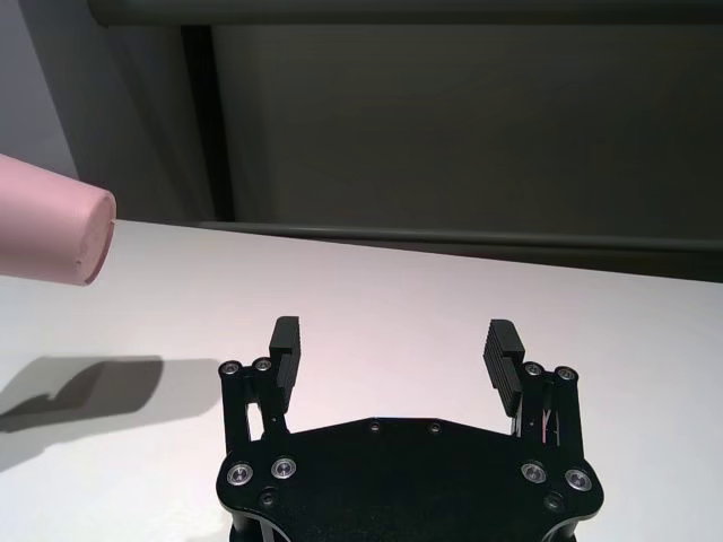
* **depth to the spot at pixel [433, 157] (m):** 0.884
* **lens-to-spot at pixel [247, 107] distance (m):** 0.876
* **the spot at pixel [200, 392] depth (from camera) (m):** 0.293
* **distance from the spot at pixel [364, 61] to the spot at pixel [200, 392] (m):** 0.701
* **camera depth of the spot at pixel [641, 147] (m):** 0.838
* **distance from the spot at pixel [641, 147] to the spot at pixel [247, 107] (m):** 0.762
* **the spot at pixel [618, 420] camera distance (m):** 0.271
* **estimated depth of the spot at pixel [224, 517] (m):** 0.219
